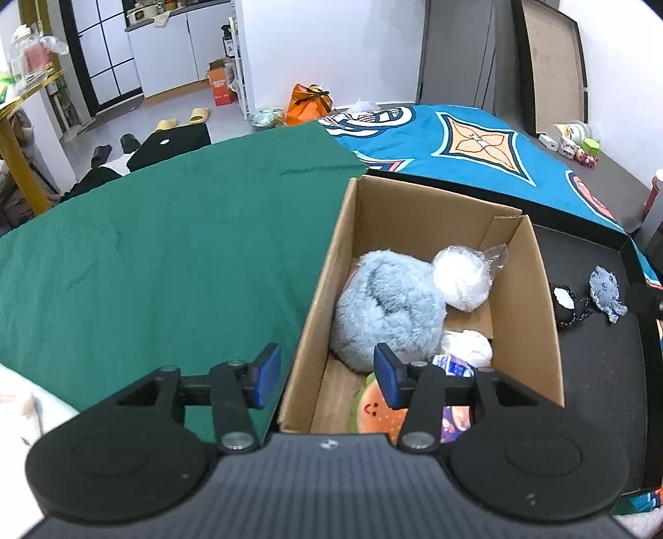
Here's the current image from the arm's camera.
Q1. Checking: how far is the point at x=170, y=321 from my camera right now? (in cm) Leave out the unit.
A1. 28.5

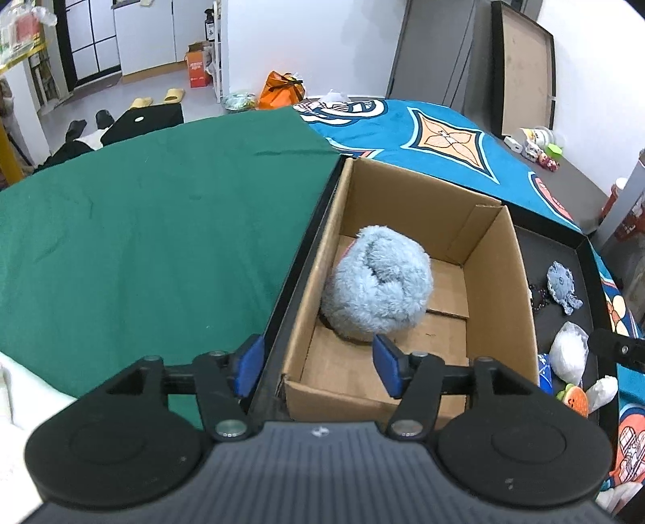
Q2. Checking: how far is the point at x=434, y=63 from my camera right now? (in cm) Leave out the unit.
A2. 110.4

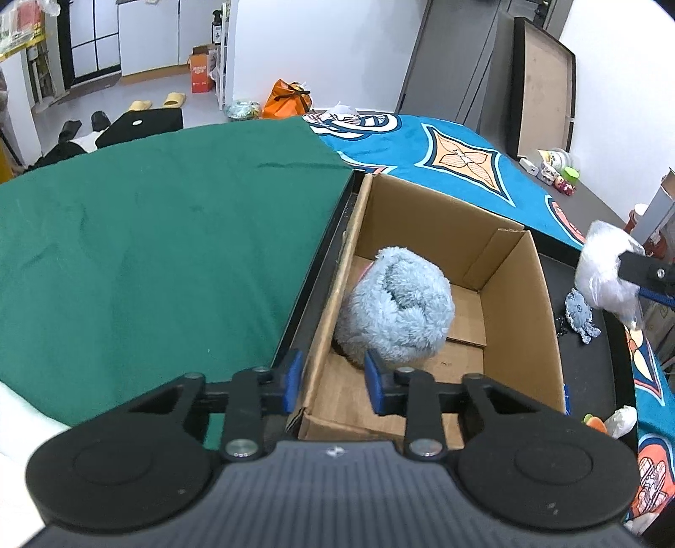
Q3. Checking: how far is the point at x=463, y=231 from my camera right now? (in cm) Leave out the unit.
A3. 25.0

